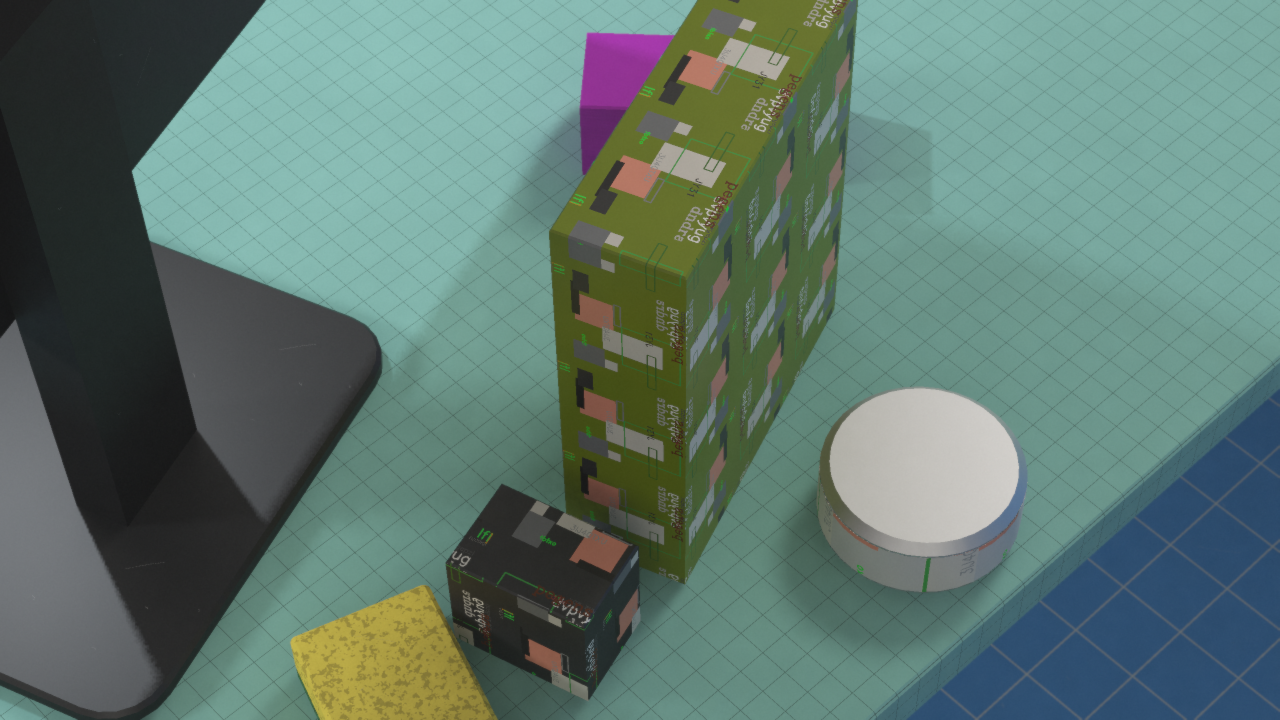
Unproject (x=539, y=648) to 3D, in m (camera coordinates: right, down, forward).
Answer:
(-0.039, 0.113, 1.015)

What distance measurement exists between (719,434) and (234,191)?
296mm

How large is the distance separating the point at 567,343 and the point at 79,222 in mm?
184

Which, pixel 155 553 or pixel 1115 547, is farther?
pixel 1115 547

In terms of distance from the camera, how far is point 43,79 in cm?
88.8

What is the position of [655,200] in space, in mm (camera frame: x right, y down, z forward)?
(6, -57, 925)

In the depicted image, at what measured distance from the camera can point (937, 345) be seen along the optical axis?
113.5cm

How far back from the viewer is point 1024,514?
1080mm

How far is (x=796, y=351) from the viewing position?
43.50 inches

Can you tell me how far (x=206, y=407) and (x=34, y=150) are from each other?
0.753 ft

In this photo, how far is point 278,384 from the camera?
1.114m

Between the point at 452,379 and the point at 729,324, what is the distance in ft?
0.614

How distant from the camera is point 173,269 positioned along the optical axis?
115.3 cm

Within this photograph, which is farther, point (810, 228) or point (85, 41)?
point (810, 228)

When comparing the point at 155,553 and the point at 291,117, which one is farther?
the point at 291,117

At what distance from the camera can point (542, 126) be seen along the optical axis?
121.7cm

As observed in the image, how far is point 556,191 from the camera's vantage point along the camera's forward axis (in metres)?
1.192
